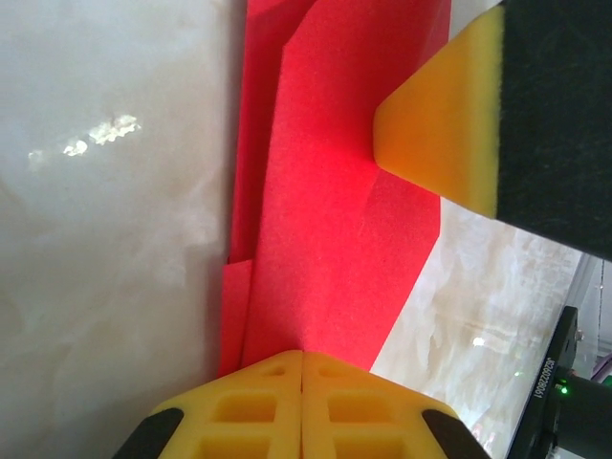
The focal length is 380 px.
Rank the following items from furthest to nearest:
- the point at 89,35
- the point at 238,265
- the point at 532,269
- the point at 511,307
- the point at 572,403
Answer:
the point at 572,403 > the point at 532,269 > the point at 511,307 > the point at 238,265 > the point at 89,35

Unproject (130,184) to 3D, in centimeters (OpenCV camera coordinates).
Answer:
(-2.9, -0.8, 6.4)

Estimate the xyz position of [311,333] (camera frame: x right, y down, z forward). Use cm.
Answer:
(0.3, 2.6, 9.9)

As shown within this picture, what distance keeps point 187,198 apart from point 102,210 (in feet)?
0.050

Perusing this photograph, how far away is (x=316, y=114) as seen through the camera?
0.089 metres

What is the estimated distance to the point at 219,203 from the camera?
7.7 cm

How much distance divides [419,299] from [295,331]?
0.069m

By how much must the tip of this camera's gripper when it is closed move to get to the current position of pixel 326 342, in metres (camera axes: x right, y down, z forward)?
(0.007, -0.004, 0.011)

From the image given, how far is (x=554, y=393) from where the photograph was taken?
0.303 meters

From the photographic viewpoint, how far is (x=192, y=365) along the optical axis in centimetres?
7.7

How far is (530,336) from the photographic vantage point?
285 millimetres

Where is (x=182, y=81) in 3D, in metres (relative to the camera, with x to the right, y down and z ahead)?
(-0.021, -0.028, 0.068)

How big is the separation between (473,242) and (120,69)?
0.166m

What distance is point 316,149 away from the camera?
0.090 metres

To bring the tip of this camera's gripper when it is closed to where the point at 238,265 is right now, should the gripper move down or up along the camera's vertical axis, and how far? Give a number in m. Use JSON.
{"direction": "up", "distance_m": 0.027}

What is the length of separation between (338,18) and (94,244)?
7.3 centimetres

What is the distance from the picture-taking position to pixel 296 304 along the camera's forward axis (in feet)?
0.306

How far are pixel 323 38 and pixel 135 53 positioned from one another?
0.143ft

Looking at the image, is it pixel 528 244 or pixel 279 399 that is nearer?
pixel 279 399

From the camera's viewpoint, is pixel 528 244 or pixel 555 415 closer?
pixel 528 244

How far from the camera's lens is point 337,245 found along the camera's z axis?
101 millimetres

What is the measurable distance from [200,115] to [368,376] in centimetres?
6.2

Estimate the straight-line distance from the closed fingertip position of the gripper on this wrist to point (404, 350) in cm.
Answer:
6.2

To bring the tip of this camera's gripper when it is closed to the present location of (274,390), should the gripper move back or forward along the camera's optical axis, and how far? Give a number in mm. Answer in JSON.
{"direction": "back", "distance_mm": 23}

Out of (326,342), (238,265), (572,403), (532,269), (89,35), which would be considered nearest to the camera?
(89,35)

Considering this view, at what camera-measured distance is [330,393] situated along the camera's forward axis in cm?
7.0

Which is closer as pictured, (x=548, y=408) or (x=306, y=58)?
(x=306, y=58)
